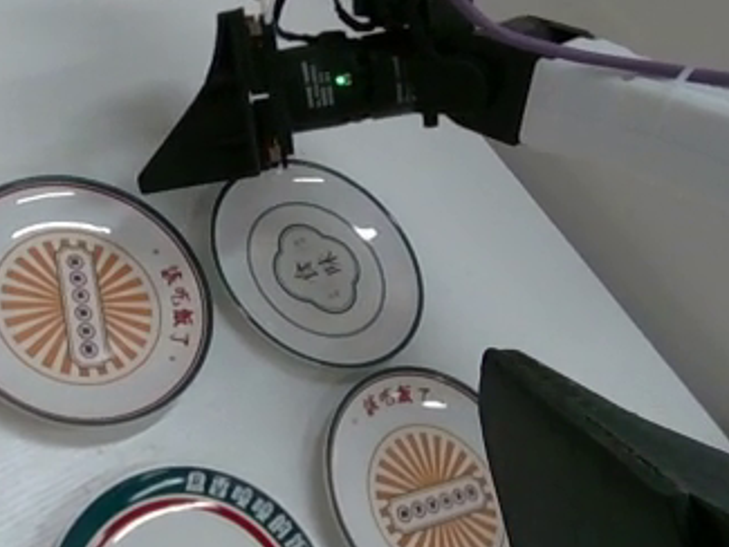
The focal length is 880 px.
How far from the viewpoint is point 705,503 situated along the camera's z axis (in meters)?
0.084

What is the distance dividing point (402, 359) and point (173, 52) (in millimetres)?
312

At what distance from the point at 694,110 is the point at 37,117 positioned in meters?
0.424

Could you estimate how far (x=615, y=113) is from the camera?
479 mm

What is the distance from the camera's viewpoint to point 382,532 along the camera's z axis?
0.581 m

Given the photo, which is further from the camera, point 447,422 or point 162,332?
point 447,422

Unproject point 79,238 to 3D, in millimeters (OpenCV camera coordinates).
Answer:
(-192, -24, 573)

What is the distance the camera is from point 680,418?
81.2cm

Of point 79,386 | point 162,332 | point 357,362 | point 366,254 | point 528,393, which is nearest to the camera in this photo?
point 528,393

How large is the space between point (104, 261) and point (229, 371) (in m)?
0.112

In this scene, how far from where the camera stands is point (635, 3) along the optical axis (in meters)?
0.796

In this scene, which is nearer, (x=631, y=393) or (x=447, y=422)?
(x=447, y=422)

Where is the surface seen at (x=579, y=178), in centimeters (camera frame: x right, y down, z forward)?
(20.6, -9.3, 88.8)

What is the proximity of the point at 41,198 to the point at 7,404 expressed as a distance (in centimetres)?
15.2

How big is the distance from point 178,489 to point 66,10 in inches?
15.55

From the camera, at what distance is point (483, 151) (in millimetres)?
862

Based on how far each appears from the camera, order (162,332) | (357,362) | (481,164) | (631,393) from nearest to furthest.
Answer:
(162,332), (357,362), (631,393), (481,164)

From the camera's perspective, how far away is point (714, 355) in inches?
34.40

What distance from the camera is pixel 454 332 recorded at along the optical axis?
71.5 centimetres

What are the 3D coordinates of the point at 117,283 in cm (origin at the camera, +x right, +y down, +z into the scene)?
(-16.4, 0.7, 56.8)

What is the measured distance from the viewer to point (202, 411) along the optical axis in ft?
1.838

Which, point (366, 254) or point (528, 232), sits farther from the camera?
point (528, 232)

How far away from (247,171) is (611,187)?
1.470ft
